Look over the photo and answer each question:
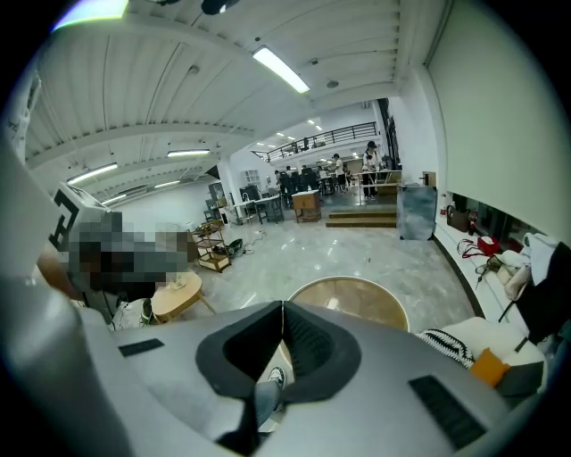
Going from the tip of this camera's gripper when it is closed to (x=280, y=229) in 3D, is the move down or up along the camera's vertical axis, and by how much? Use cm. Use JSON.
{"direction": "up", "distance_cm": 15.5}

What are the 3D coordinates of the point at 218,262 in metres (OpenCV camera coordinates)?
(-1.047, 0.451, 1.965)

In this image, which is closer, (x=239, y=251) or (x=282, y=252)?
(x=282, y=252)

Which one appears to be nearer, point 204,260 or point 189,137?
point 204,260

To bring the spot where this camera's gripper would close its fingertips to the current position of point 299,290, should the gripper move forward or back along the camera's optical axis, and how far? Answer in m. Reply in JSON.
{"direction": "forward", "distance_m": 0.647}

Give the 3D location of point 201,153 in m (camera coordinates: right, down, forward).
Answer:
(-2.710, -2.589, 3.580)

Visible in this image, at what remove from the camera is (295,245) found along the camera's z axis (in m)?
2.326

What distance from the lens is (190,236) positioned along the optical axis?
208.9 centimetres

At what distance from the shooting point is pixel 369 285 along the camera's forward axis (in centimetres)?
66.3

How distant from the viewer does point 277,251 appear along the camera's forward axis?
89.65 inches

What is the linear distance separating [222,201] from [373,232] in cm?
540.6

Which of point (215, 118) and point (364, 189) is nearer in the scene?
point (215, 118)

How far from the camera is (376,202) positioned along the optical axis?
2887 mm

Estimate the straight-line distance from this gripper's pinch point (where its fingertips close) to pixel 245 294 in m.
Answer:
1.532

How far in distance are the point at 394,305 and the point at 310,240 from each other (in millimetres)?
1895

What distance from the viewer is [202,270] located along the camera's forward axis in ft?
6.966

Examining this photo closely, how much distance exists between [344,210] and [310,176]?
1.409 meters

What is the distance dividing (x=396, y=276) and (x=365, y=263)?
0.387 meters

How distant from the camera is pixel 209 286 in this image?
168.7 cm

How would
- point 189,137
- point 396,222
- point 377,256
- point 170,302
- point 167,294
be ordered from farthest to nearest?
point 189,137
point 396,222
point 377,256
point 167,294
point 170,302

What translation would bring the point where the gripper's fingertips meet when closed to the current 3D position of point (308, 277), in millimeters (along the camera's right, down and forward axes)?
(272, 443, 1394)

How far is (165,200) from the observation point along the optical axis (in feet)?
14.262

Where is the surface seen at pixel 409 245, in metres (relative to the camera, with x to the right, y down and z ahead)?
(1.757, 0.154, 1.501)

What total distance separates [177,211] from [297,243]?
5360 mm

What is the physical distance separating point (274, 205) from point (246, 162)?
8.237 ft

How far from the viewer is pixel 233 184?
4.648 metres

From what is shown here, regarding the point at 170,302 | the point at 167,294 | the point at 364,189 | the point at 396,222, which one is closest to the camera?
the point at 170,302
